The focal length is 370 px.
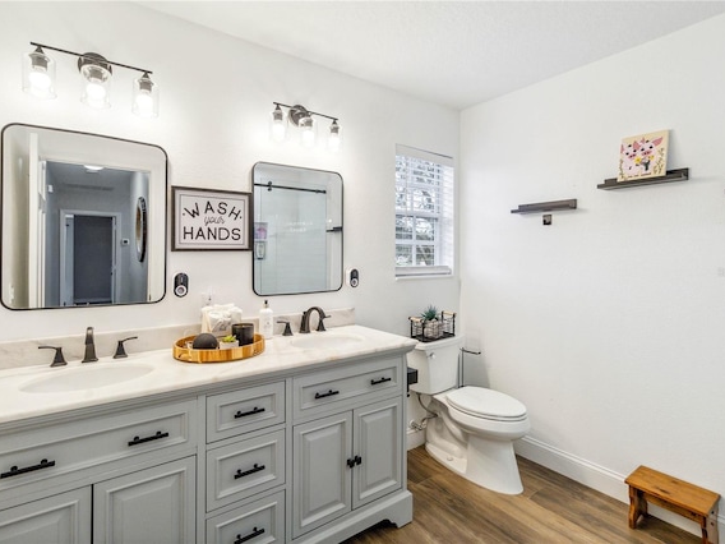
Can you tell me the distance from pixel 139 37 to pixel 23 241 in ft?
3.38

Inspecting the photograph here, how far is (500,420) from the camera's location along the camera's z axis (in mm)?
2146

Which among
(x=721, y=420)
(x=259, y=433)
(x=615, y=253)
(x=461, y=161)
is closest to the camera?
(x=259, y=433)

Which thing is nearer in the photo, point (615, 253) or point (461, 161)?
point (615, 253)

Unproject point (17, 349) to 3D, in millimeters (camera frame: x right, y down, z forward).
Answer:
(-1343, 300, 1428)

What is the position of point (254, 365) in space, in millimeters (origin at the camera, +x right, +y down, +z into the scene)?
(-431, 373, 1482)

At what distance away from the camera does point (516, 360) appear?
8.80 feet

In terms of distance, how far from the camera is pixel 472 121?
2.93 m

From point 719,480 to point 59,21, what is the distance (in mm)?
3614

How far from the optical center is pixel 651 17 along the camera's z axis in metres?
1.83

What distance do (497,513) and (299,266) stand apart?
5.66ft

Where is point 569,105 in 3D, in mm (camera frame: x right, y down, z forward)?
(1297, -1044, 2376)

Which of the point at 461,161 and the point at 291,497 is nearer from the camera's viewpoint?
the point at 291,497

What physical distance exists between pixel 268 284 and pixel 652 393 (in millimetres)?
2171

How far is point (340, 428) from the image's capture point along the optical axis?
5.60 ft

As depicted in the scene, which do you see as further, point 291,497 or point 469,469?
point 469,469

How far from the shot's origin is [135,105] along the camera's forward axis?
1.61 metres

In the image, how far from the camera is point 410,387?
253 cm

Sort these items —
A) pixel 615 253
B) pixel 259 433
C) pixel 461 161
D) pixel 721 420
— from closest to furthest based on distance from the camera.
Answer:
pixel 259 433 < pixel 721 420 < pixel 615 253 < pixel 461 161

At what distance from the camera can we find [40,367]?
1452 mm

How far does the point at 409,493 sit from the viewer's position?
195 centimetres

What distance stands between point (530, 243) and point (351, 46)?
1688mm

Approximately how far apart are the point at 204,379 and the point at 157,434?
22 centimetres
